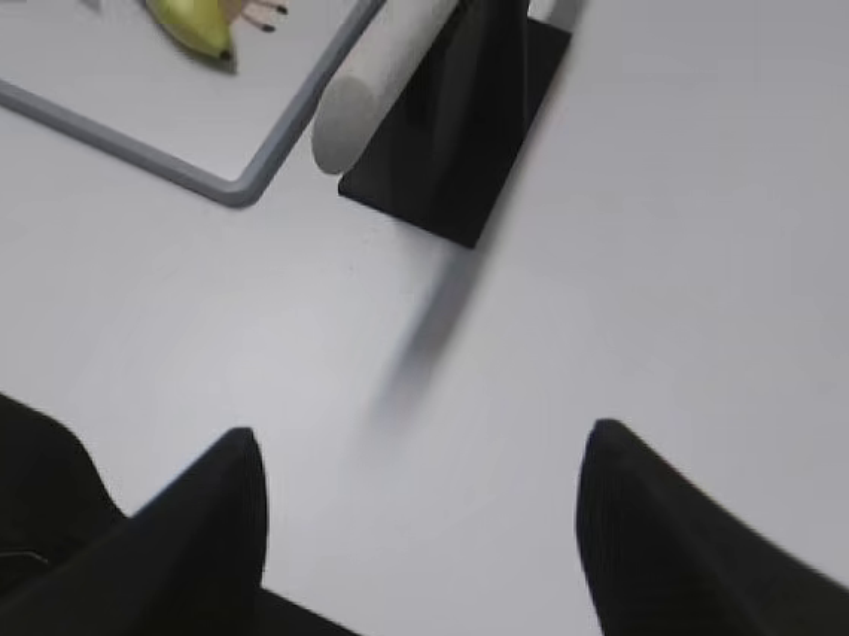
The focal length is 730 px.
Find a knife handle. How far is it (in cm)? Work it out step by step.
Position in the image: (380, 67)
Edges: (346, 58), (399, 91)
Size in the image = sqrt((399 - 346)**2 + (91 - 58)**2) = 62 px
Actual size ~ 1.9 cm
Distance from the camera = focal length * actual size / size in the image = 730 * 1.9 / 62 = 22.4 cm
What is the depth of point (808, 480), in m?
0.34
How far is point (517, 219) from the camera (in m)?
0.38
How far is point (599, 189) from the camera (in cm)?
39.3
